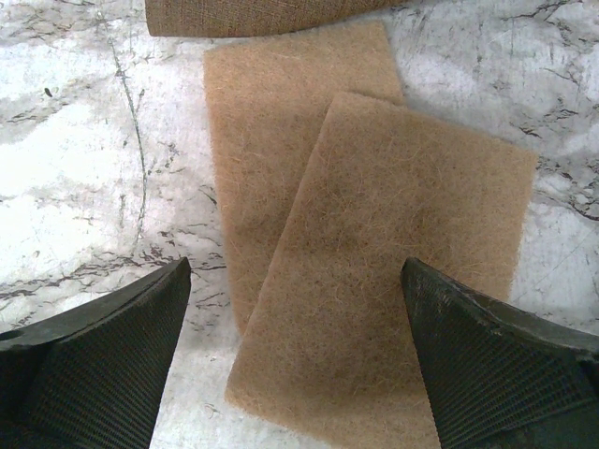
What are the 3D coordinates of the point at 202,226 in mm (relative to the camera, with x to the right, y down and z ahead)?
(-49, 0, 182)

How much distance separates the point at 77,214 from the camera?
18.5cm

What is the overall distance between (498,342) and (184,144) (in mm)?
168

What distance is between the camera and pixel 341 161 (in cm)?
16.7

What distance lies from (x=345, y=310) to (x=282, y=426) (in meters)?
0.06

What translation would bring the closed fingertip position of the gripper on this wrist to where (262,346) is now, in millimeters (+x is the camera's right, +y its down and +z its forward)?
(-11, 32, 5)

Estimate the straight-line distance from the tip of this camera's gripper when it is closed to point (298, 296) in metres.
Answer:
0.01

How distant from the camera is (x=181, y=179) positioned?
18.7cm

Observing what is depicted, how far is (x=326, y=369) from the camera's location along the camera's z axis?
0.15 meters

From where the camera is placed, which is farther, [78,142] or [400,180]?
[78,142]

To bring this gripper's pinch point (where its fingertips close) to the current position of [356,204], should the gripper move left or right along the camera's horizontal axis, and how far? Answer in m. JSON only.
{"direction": "right", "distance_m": 0.030}

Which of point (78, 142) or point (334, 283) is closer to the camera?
point (334, 283)

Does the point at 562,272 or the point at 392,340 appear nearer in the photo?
the point at 392,340

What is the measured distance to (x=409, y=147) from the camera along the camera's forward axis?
16.8 centimetres

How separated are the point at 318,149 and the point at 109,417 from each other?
128 mm

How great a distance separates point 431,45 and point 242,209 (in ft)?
0.45

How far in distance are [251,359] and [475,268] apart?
103 millimetres

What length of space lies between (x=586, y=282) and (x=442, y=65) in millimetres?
130

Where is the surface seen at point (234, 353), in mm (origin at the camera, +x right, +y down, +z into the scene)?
(-31, 58, 169)

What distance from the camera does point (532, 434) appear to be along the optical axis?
69mm

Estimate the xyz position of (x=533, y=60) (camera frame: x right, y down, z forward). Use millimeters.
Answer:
(125, -90, 196)

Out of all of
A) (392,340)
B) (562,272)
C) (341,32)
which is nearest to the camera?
(392,340)

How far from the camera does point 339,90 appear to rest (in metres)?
0.18

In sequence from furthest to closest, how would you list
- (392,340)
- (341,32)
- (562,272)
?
(341,32)
(562,272)
(392,340)

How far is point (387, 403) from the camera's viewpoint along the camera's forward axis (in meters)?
0.15

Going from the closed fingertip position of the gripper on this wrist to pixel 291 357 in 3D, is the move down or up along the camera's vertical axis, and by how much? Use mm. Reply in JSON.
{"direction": "down", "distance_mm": 37}

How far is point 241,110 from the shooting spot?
186 mm
